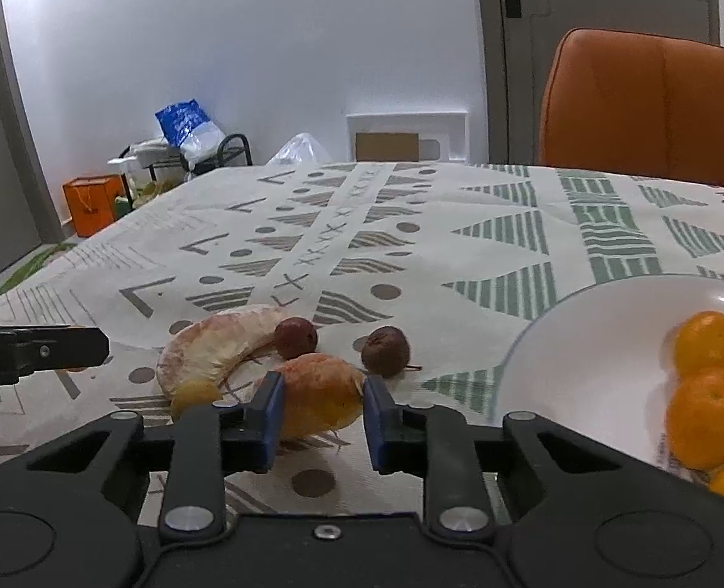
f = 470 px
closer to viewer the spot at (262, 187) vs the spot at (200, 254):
the spot at (200, 254)
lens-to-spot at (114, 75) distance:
75.8 inches
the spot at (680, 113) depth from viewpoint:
23.3 inches
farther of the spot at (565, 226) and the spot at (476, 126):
the spot at (476, 126)
